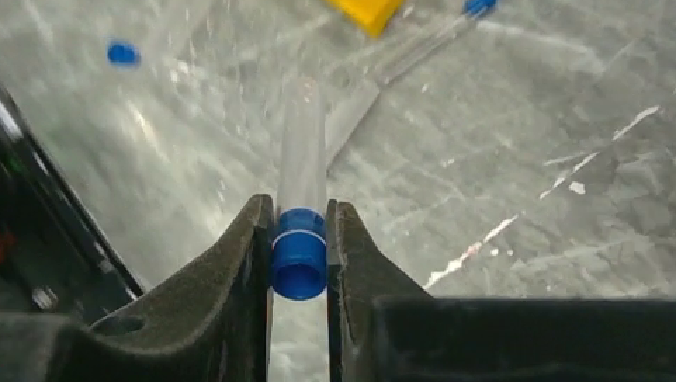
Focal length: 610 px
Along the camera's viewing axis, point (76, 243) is 41.0 centimeters out.
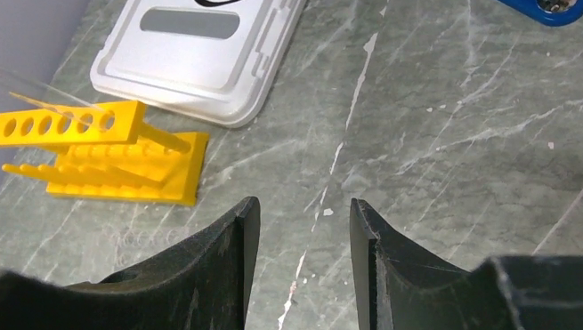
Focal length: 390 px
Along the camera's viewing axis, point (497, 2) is 31.4 centimeters out.
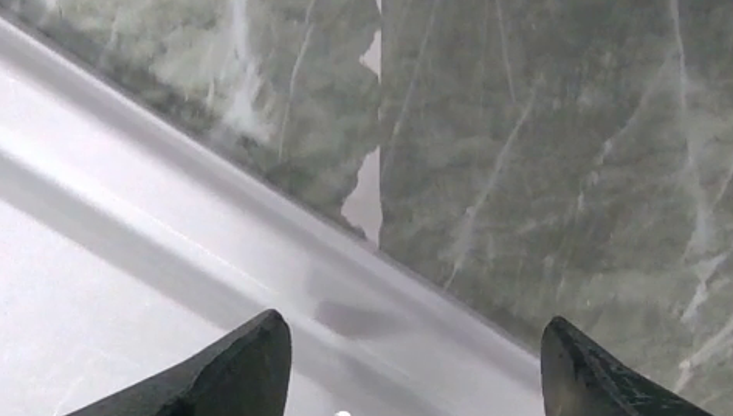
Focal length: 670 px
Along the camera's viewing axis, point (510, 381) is 18.7 centimeters out.
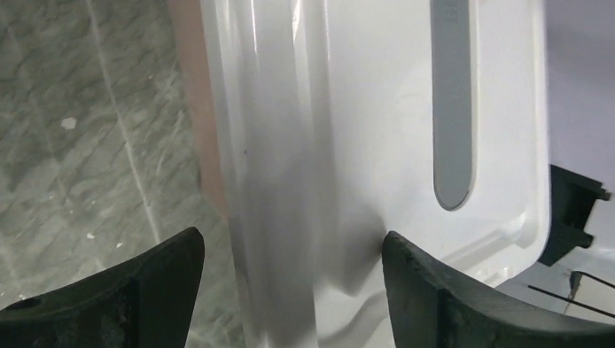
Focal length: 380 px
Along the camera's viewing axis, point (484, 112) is 18.2 centimeters out.
